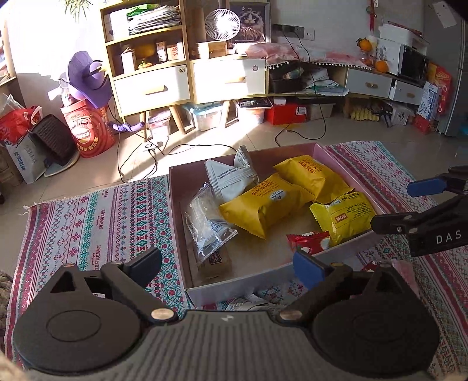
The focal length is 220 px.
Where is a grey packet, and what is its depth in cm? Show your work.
Location: (231, 176)
Endpoints: (210, 183), (252, 166)
Span in the image = √((252 − 210)² + (183 − 166)²) = 45 px
True span ≈ 6.3 cm
Distance from the camera = focal length × true span / span in the image = 220 × 6.3 / 45 = 30.8 cm
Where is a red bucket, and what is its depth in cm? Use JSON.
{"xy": [90, 128], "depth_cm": 98.0}
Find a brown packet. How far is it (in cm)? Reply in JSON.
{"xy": [213, 263], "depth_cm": 22.0}
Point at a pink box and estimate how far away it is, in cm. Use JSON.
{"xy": [175, 211], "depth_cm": 26.0}
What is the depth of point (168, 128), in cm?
112.0
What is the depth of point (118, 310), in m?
0.057
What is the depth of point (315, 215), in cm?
25.8
